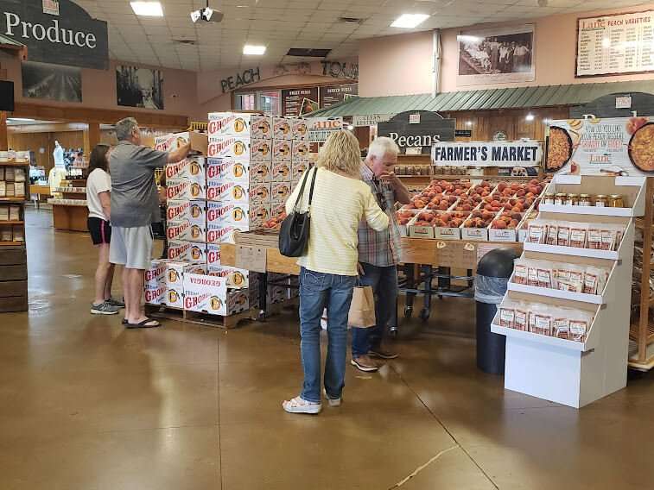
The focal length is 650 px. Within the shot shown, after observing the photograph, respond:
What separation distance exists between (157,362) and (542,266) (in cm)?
275

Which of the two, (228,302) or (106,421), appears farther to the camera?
(228,302)

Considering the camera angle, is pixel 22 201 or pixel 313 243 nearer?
pixel 313 243

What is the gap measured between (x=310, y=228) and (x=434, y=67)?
10.6 meters

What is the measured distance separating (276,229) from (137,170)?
1.28 meters

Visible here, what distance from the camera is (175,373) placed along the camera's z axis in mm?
4458

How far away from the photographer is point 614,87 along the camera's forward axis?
35.9 feet

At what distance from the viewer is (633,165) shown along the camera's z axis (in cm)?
473

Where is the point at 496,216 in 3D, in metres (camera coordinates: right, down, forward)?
(1.35, -0.22, 5.17)

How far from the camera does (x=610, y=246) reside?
3.96m

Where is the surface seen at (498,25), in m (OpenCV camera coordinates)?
(3.28, -4.19, 12.37)

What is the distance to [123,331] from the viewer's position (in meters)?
5.59

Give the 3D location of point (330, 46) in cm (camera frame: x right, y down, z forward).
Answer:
(8, -456, 1486)

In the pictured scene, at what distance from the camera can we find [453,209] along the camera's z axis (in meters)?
5.54

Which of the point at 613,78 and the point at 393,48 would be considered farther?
the point at 393,48

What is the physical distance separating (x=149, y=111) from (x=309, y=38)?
6.34m

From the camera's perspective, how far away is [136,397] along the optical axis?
3981mm

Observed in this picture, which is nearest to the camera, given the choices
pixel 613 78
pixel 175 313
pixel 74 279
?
pixel 175 313

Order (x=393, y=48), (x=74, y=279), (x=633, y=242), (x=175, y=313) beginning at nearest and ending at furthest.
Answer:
(x=633, y=242), (x=175, y=313), (x=74, y=279), (x=393, y=48)

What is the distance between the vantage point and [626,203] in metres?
4.22

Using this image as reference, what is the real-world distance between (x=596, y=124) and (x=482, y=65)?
8.28 m

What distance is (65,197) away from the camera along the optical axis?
15004 millimetres

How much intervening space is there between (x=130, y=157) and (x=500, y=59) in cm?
895
